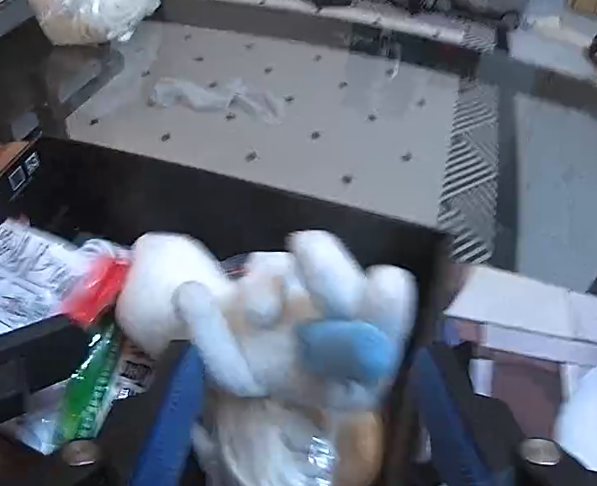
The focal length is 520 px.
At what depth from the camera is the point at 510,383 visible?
8.43 inches

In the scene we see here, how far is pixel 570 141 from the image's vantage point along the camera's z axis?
14.47 inches

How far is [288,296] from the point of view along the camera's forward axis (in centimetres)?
12.8

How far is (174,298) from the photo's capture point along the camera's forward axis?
0.428 feet

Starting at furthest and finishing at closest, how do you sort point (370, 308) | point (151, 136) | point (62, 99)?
point (62, 99), point (151, 136), point (370, 308)

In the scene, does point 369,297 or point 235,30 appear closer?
point 369,297

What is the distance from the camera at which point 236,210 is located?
0.632ft

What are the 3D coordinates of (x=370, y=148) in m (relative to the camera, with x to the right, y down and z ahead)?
(0.048, -0.062, 0.338)

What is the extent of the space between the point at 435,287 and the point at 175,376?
88 mm

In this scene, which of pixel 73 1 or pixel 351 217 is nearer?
pixel 351 217

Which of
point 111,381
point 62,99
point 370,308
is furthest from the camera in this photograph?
point 62,99

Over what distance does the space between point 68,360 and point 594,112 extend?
0.465 meters

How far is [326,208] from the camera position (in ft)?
0.591

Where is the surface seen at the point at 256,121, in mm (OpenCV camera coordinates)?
(-29, -84, 352)

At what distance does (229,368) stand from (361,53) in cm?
38.0

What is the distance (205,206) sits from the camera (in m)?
0.196

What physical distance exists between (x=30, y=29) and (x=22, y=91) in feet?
0.473

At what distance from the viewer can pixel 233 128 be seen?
0.344 m

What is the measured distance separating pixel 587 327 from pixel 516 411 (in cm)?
7.0

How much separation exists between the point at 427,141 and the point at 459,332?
0.538 feet

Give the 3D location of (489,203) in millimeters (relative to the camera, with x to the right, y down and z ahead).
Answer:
(119, -24, 305)

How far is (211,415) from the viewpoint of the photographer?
14.2cm

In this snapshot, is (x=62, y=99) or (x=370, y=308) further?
(x=62, y=99)
